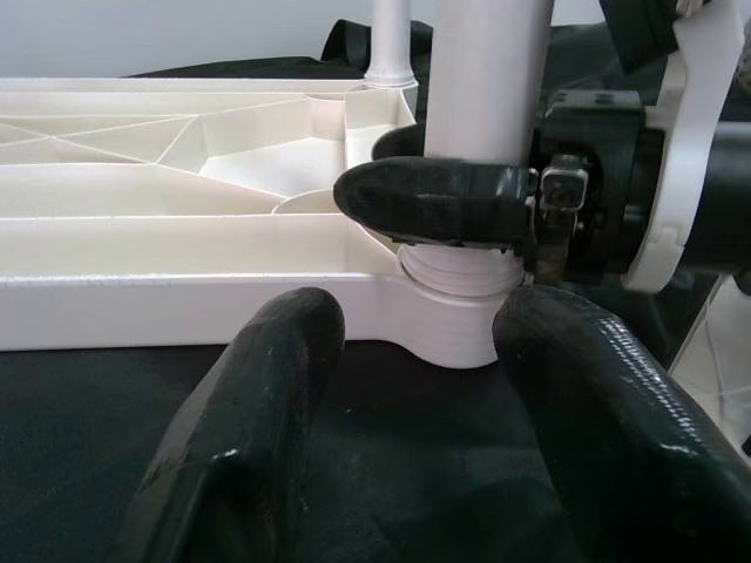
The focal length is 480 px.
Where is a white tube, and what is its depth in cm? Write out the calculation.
Position in the image: (390, 70)
Edge pixels: (371, 43), (410, 43)
Size in pixels = 410 - 371 = 39 px
True size: about 2.7 cm
Depth = focal length * true size / size in pixels = 480 * 2.7 / 39 = 33.2 cm
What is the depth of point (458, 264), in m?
0.16
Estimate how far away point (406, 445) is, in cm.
16.4
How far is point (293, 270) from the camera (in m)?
0.17
